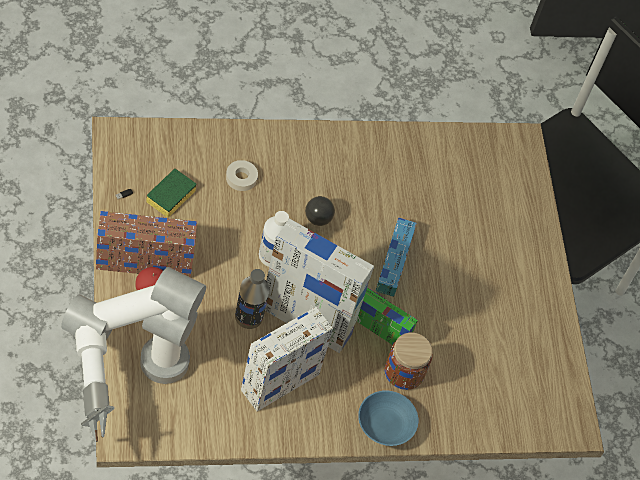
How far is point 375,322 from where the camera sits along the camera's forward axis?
3.460 meters

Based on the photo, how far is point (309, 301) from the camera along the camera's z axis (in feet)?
11.030

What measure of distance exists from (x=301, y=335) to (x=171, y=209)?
20.10 inches

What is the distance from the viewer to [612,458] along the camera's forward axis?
14.718 feet

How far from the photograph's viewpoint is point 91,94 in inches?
192.90

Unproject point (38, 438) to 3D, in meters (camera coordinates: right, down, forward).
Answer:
(-0.747, 0.527, 4.276)

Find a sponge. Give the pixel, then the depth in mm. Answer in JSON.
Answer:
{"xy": [171, 192], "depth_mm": 3579}

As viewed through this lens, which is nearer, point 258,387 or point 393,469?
point 258,387

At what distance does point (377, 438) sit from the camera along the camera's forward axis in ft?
10.991

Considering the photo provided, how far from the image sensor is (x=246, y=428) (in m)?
3.331

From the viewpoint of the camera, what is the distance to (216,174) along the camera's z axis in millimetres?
3658

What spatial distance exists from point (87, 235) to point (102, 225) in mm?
1267

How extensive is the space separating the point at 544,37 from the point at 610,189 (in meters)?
1.021

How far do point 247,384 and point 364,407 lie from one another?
252 mm

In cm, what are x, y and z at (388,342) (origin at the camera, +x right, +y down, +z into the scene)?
(14.8, 22.2, 348.7)

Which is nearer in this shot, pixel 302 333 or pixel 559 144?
pixel 302 333

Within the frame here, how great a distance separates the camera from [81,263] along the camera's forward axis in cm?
457.9

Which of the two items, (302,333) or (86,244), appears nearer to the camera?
(302,333)
